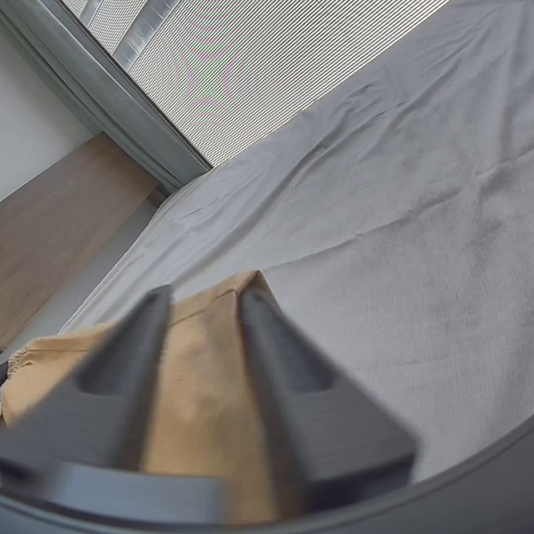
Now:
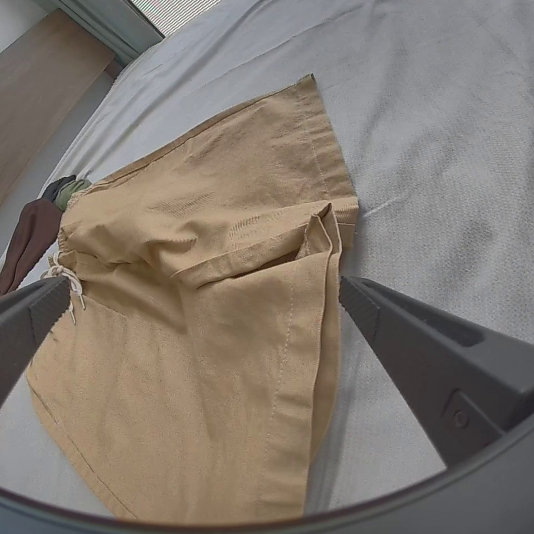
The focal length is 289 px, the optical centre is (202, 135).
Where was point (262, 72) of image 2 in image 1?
[314, 287]
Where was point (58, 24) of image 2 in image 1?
[101, 148]
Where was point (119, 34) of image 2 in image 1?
[164, 165]
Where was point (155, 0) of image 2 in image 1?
[201, 130]
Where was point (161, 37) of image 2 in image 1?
[207, 168]
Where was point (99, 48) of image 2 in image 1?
[143, 176]
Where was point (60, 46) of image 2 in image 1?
[102, 172]
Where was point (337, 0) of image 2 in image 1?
[418, 173]
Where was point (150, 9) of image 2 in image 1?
[195, 139]
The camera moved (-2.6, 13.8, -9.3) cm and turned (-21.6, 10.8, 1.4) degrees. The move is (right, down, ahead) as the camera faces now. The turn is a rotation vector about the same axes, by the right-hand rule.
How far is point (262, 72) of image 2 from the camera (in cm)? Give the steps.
In image 1: (314, 287)
Lens distortion: too large to triangulate
Depth by eye ≈ 42.3 cm
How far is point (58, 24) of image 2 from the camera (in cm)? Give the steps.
In image 1: (101, 148)
Lens distortion: too large to triangulate
Depth by eye ≈ 126.3 cm
